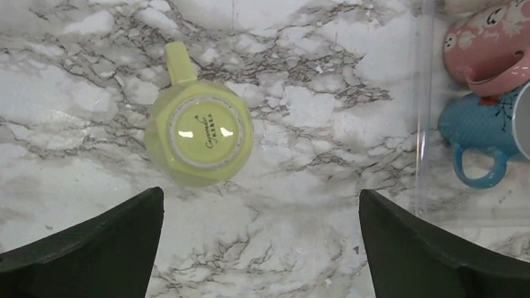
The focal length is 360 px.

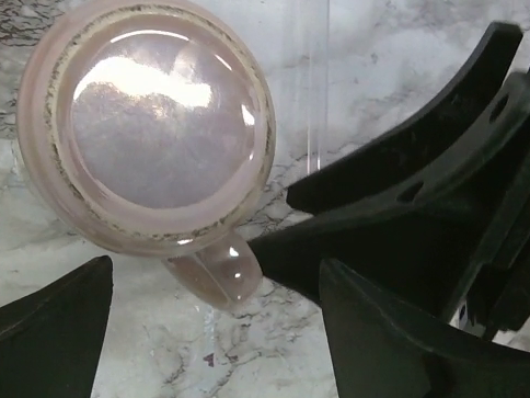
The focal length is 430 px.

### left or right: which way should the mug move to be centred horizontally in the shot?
right

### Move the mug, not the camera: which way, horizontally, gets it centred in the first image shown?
left

